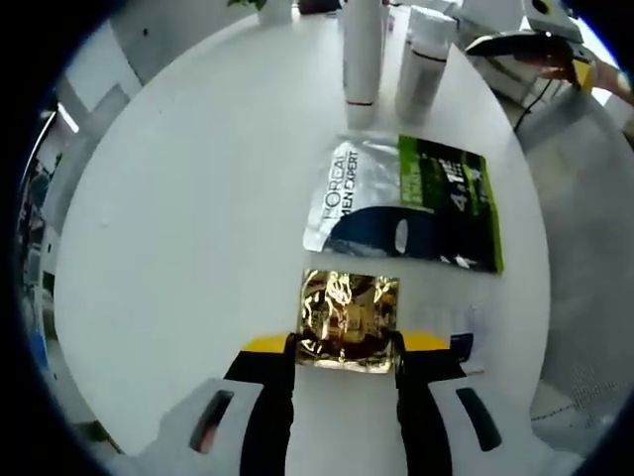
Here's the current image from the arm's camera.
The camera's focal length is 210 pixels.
Need to know if point [390, 155] is further from the camera than the crinkled gold foil sachet near [346, 317]. Reply YES or NO. YES.
Range to point [406, 183]? (in meters) Answer in a sentence. The range from the camera to point [406, 183] is 0.153 m.
Has the blue square near [463, 346] got more than 0.058 m of space between it and the camera? Reply YES or NO. YES.
Can you tell how far point [313, 343] is from the camera? (in meters) Answer in a sentence. Point [313, 343] has a depth from the camera of 0.120 m.
Find the distance between point [183, 294] and the camera. (in meters) Answer in a sentence. The range from the camera to point [183, 294] is 0.136 m.
camera to point [213, 267] distance pls
(in meters) Answer in a sentence. The z-distance from the camera to point [213, 267] is 0.142 m.
Point [192, 382] — depth? (in meters) Answer in a sentence. The z-distance from the camera to point [192, 382] is 0.113 m.
